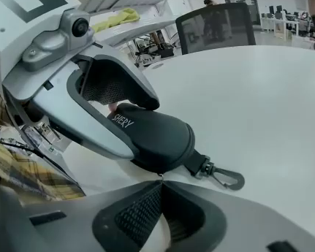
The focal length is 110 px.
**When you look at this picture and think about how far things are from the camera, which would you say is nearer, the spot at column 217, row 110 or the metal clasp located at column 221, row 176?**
metal clasp located at column 221, row 176

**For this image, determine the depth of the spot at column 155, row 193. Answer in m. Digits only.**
0.09

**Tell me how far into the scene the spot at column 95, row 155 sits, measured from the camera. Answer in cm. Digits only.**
21

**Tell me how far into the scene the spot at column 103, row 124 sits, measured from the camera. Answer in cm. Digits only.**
8

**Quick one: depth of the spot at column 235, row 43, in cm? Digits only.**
48

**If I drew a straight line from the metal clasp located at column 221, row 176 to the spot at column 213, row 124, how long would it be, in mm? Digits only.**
78

